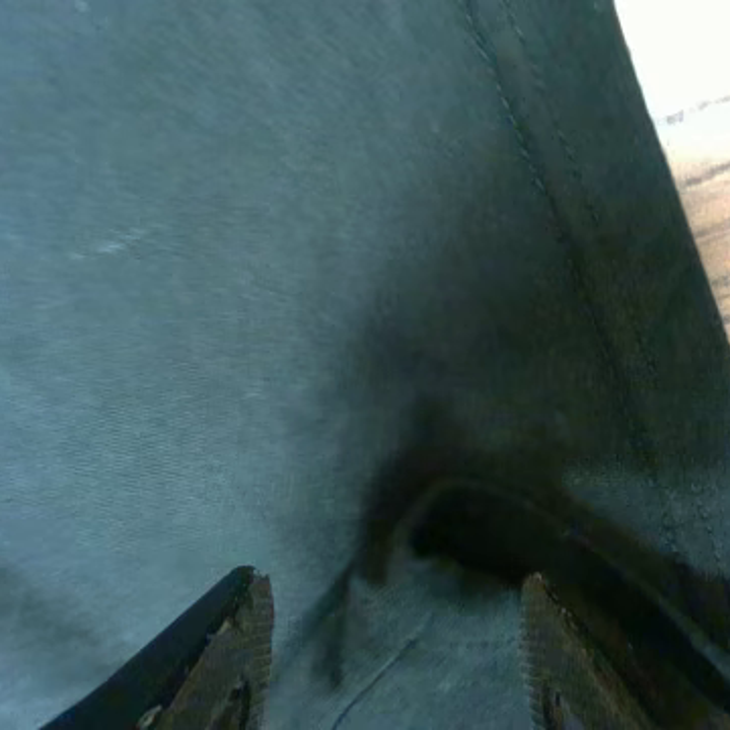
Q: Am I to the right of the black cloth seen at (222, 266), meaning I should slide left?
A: yes
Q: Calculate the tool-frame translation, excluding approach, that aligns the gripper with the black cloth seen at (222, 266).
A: 3.2 cm left / 3.6 cm up
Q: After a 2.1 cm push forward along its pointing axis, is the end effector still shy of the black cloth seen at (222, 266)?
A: yes
